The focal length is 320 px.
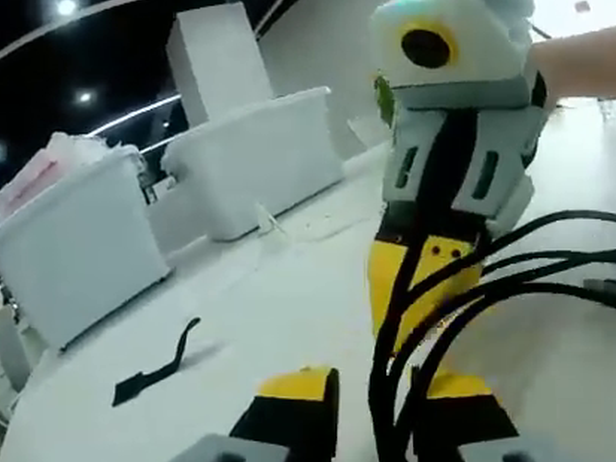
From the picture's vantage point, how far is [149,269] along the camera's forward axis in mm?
587

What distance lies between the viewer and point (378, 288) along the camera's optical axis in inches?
5.42

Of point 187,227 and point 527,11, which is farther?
point 187,227

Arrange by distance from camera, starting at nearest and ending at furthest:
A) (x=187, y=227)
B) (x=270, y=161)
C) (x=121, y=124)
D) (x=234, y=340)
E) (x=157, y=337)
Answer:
1. (x=234, y=340)
2. (x=157, y=337)
3. (x=270, y=161)
4. (x=187, y=227)
5. (x=121, y=124)

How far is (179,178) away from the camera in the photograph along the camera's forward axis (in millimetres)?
669

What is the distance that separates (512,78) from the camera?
0.341ft

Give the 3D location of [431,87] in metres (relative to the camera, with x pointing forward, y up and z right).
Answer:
(0.139, 0.073, 0.060)

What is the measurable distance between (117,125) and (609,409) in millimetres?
5679

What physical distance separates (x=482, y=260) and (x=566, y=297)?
0.077 meters

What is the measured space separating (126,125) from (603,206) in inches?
222.74

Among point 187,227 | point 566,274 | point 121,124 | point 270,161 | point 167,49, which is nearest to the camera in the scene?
point 566,274

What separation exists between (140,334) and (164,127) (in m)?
5.329

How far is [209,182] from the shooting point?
606mm

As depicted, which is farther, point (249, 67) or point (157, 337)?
point (249, 67)

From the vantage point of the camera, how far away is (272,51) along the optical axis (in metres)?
3.796

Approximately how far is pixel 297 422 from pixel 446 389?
0.045 meters

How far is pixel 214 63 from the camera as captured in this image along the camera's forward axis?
8.379ft

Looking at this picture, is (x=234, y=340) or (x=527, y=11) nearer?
(x=527, y=11)

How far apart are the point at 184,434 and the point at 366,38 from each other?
10.322 feet

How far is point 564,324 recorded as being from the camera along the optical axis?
0.376 ft

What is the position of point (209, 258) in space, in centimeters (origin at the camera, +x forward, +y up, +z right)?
(61.3, -5.6, -20.0)

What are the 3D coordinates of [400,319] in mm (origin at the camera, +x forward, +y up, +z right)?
(123, -37, 37)

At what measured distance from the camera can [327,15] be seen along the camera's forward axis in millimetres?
2787
